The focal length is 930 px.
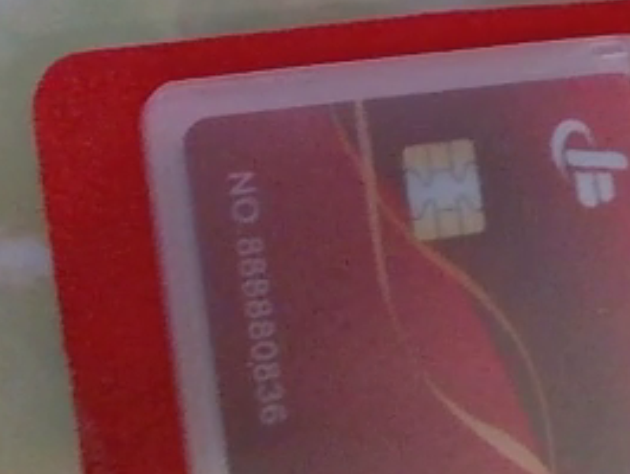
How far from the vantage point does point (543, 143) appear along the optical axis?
10.7cm

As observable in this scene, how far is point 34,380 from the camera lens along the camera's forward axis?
11.4cm

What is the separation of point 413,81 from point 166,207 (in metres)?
0.03

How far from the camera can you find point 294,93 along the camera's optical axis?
0.11 m

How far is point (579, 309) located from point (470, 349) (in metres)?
0.01

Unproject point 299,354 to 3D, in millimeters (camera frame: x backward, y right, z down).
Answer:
(-105, -1, 13)

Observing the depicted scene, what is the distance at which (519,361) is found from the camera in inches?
4.14

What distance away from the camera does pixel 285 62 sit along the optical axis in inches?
4.35

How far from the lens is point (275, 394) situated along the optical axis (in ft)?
0.34

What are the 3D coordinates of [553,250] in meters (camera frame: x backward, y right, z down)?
(-0.106, 0.028, 0.002)

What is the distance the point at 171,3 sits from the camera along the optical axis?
11.7 centimetres

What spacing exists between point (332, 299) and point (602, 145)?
3.7 centimetres

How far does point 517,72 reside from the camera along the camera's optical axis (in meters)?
0.11

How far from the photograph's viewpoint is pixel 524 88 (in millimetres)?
107

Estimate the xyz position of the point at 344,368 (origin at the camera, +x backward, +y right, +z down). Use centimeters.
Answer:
(-10.4, 0.4, 1.4)

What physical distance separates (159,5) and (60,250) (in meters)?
0.03

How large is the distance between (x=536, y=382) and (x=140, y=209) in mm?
49

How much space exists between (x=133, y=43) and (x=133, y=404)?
43mm
